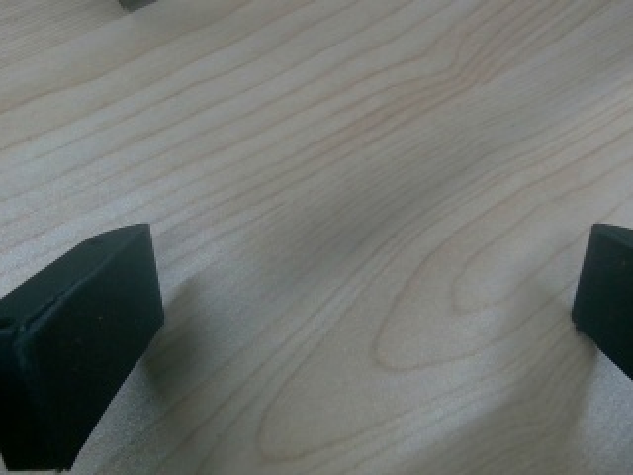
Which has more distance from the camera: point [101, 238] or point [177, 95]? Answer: Point [177, 95].
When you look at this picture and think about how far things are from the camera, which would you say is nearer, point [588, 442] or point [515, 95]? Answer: Point [588, 442].
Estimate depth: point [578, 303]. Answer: Approximately 4 inches.
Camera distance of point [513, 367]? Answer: Approximately 4 inches.
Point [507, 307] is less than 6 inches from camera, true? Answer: Yes.
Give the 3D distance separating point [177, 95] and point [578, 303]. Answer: Approximately 5 inches.
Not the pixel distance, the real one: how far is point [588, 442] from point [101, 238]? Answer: Approximately 4 inches.
